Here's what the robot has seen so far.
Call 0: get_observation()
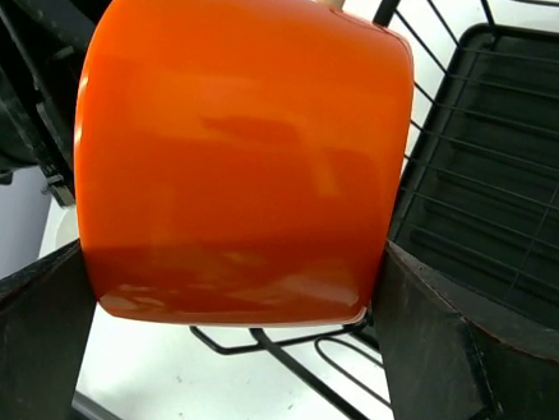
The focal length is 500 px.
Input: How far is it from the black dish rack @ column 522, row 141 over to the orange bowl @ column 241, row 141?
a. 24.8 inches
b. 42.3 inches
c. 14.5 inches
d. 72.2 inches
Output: c
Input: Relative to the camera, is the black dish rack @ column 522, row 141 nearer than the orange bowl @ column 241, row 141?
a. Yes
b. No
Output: b
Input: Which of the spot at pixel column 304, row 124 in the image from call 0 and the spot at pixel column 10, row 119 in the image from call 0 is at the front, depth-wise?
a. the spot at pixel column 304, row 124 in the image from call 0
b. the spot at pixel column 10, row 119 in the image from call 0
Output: a
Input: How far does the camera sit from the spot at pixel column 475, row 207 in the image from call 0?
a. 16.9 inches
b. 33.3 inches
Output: a
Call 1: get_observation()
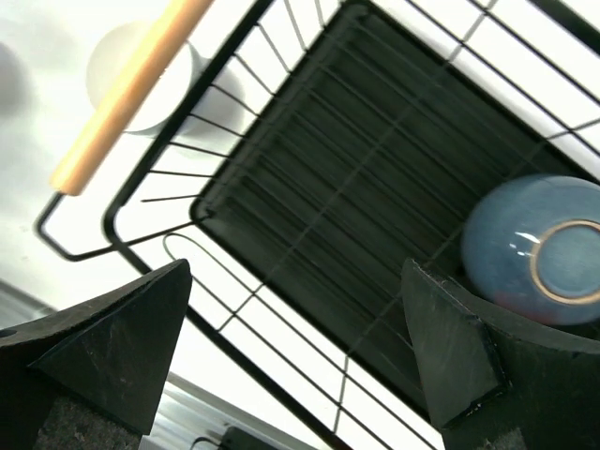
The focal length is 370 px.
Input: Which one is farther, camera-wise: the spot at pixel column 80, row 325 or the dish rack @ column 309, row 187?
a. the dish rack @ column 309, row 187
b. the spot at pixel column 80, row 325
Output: a
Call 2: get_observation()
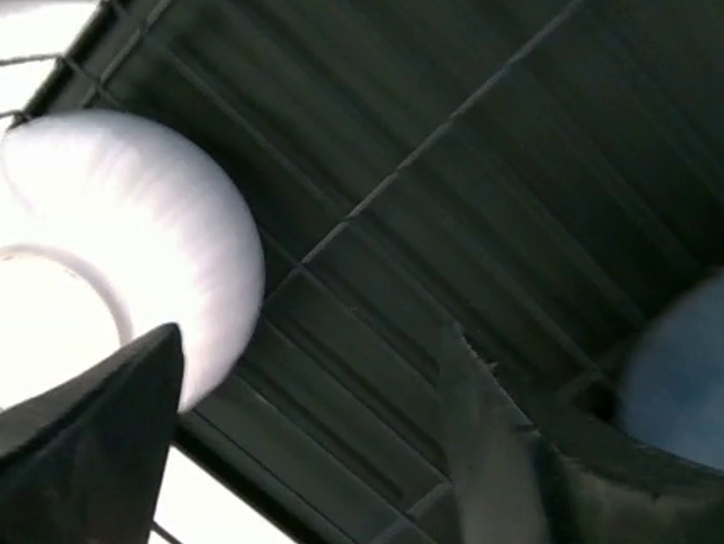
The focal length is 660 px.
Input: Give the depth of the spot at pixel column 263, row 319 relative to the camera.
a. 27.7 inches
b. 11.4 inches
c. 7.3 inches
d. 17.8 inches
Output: b
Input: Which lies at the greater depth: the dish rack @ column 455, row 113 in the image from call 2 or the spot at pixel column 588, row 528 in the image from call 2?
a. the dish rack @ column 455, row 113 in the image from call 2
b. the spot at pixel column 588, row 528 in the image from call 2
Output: a
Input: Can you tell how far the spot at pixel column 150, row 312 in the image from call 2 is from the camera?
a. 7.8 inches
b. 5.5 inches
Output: a
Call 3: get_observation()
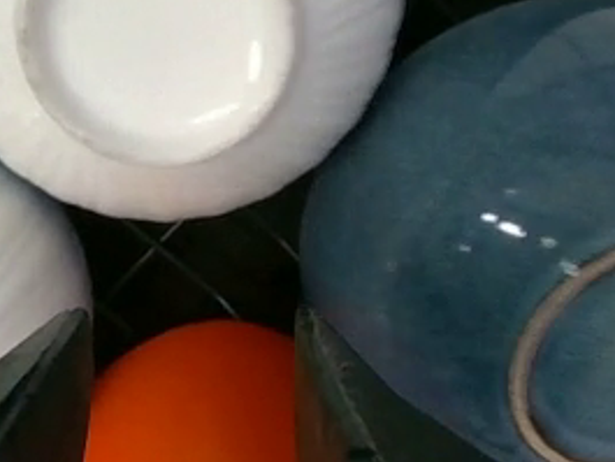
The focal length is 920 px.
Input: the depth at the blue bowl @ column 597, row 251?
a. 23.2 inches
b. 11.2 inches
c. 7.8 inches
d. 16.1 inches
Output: c
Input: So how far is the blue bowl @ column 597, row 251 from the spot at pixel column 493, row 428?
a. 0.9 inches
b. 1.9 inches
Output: b
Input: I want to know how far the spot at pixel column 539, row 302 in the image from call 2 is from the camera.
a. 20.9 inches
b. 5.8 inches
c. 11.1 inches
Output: c
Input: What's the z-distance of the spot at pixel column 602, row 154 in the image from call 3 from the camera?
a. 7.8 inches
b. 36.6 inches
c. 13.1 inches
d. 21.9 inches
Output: a
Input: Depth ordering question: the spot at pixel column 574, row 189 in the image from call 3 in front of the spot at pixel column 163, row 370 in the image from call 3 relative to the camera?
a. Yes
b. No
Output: a
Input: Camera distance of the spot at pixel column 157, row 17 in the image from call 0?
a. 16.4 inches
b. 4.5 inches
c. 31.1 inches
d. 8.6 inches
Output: b
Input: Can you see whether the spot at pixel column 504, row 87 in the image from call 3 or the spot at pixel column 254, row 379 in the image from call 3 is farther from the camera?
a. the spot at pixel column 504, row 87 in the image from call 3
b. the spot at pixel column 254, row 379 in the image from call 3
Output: b
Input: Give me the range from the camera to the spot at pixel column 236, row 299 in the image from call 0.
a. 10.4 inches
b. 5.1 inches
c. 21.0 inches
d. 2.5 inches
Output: b
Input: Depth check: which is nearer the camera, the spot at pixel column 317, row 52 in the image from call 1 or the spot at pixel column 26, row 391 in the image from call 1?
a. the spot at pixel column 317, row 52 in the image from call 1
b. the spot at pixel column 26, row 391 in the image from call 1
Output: b
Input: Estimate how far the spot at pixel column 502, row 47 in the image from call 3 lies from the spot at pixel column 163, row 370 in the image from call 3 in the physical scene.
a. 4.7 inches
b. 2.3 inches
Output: a
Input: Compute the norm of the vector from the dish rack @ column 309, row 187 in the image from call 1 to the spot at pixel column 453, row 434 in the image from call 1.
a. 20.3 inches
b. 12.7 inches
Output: b
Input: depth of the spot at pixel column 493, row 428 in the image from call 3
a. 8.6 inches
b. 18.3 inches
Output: a
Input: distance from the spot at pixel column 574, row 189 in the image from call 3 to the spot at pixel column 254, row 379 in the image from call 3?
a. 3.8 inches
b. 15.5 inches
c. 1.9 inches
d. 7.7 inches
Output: a
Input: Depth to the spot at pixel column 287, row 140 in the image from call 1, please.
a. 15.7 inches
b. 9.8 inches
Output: a
